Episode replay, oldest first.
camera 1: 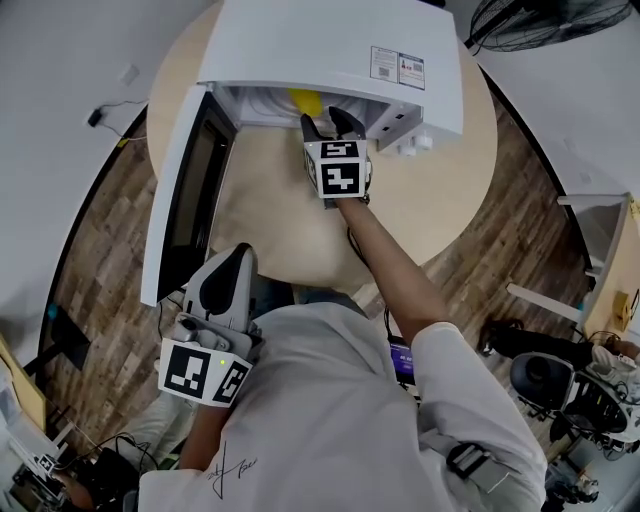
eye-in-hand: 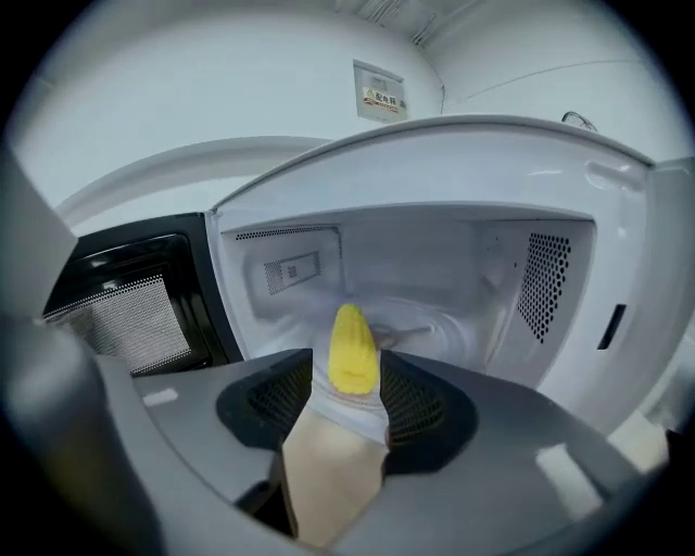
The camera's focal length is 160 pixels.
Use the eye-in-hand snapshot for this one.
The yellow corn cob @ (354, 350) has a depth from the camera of 15.0 cm.
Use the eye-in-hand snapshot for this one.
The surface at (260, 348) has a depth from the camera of 22.4 cm.
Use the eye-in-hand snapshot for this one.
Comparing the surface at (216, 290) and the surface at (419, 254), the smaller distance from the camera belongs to the surface at (216, 290).
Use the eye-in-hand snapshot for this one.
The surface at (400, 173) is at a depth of 6.0 cm.
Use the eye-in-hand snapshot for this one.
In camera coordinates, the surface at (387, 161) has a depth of 6.1 cm.
